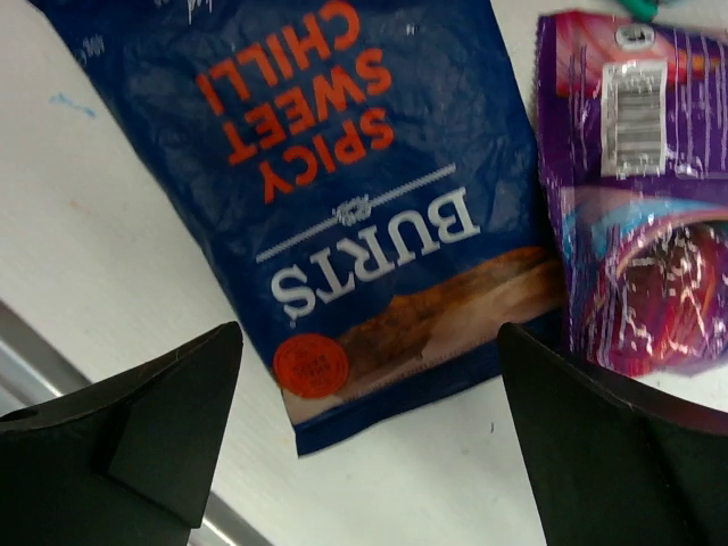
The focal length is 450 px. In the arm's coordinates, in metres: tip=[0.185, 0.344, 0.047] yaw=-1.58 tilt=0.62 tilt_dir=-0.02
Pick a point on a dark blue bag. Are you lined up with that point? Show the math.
Dark blue bag: pixel (339, 148)
Going straight down, the gripper lands at: (368, 305)
Error right in the picture ≈ -0.011 m
Error up in the picture ≈ 0.061 m
Picture right, in the arm's axes = (cos(yaw), sin(yaw)) = (cos(-1.58), sin(-1.58)) = (-0.009, -1.000)
Picture up, in the arm's axes = (-sin(yaw), cos(yaw)) = (1.000, -0.009)
Move = error right × picture right + error up × picture up = -0.011 × (-0.009, -1.000) + 0.061 × (1.000, -0.009) = (0.061, 0.010) m
Goal = tip + move = (0.185, 0.344) + (0.061, 0.010) = (0.246, 0.354) m
Distance to move = √(0.061² + 0.010²) = 0.062 m
Lined up (within 0.02 m)? 0.062 ≥ 0.02, so no
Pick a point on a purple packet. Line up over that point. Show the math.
Purple packet: pixel (633, 93)
Going straight down, the gripper lands at: (368, 305)
Error right in the picture ≈ 0.084 m
Error up in the picture ≈ 0.078 m
Picture right, in the arm's axes = (cos(yaw), sin(yaw)) = (cos(-1.58), sin(-1.58)) = (-0.009, -1.000)
Picture up, in the arm's axes = (-sin(yaw), cos(yaw)) = (1.000, -0.009)
Move = error right × picture right + error up × picture up = 0.084 × (-0.009, -1.000) + 0.078 × (1.000, -0.009) = (0.077, -0.085) m
Goal = tip + move = (0.185, 0.344) + (0.077, -0.085) = (0.262, 0.259) m
Distance to move = √(0.077² + (-0.085)²) = 0.115 m
Already lined up (within 0.02 m)? 0.115 ≥ 0.02, so no
